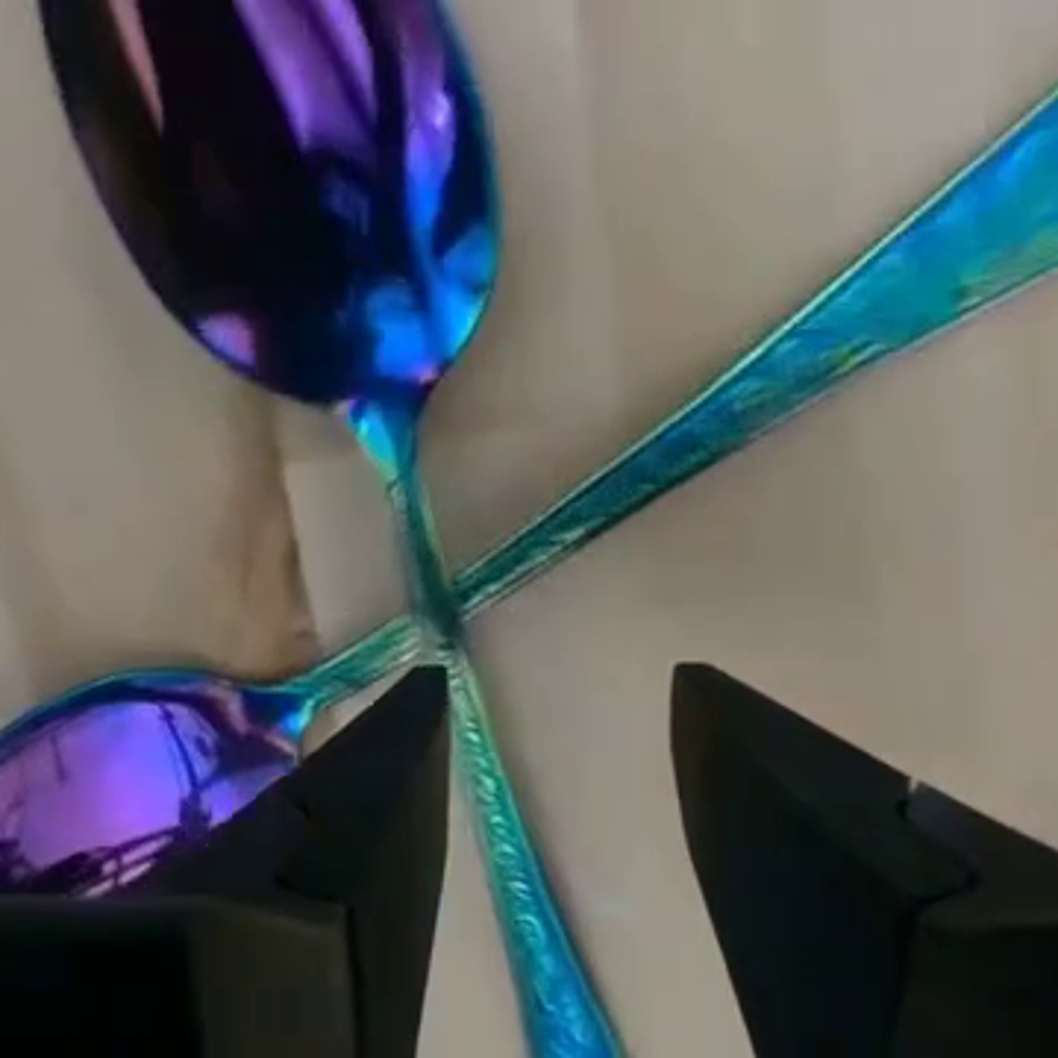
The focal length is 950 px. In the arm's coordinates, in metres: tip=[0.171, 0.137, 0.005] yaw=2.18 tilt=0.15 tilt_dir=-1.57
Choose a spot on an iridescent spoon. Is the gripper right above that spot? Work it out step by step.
Iridescent spoon: pixel (127, 762)
Spot straight below the gripper: (581, 630)
Error right in the image ≈ -0.059 m
Error up in the image ≈ -0.016 m
Image right, in the arm's axes = (cos(yaw), sin(yaw)) = (cos(2.18), sin(2.18)) = (-0.572, 0.820)
Image up, in the arm's axes = (-sin(yaw), cos(yaw)) = (-0.820, -0.572)
Move = error right × image right + error up × image up = -0.059 × (-0.572, 0.820) + (-0.016) × (-0.820, -0.572) = (0.047, -0.039) m
Target = tip + move = (0.171, 0.137) + (0.047, -0.039) = (0.218, 0.098) m
Length of the move = √(0.047² + (-0.039)²) = 0.061 m
Lined up (within 0.02 m)? 0.061 ≥ 0.02, so no
